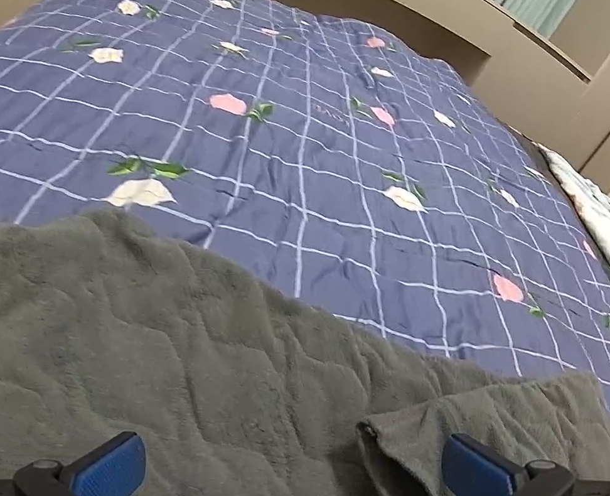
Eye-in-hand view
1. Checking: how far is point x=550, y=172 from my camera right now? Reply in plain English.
As far as I can tell, point x=550, y=172 is 1179 millimetres from the camera.
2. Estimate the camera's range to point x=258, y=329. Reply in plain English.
As far as I can tell, point x=258, y=329 is 239 millimetres from the camera.
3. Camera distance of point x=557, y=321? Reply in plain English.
Point x=557, y=321 appears at a camera distance of 449 millimetres.
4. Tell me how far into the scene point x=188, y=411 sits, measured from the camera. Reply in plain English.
Relative to the camera, point x=188, y=411 sits at a depth of 206 millimetres.
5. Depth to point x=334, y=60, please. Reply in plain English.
Measured from the camera, point x=334, y=60 is 853 millimetres away.
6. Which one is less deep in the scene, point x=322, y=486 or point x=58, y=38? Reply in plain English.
When point x=322, y=486 and point x=58, y=38 are compared by distance to the camera, the closer is point x=322, y=486.
